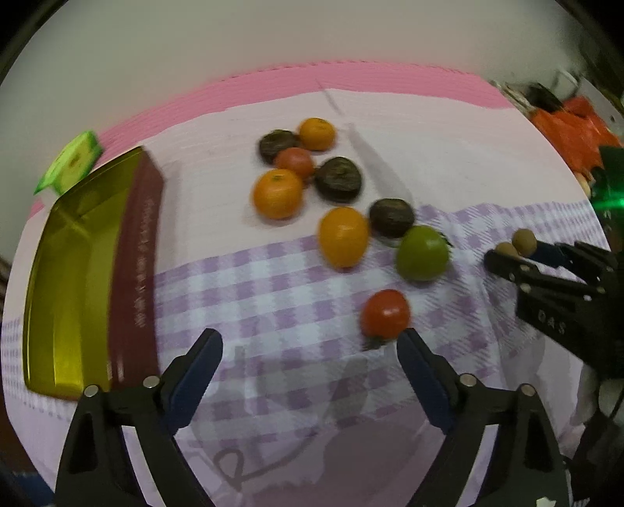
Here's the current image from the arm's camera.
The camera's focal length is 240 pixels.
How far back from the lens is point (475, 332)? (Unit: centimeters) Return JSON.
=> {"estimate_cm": 14.0}
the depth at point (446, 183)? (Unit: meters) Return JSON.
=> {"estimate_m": 0.200}
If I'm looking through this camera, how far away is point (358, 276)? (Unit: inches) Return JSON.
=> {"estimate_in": 6.4}
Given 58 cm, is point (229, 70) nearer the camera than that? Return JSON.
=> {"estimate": true}
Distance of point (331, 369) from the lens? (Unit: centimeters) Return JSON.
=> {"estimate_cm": 13.8}
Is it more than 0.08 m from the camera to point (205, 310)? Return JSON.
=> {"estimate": true}
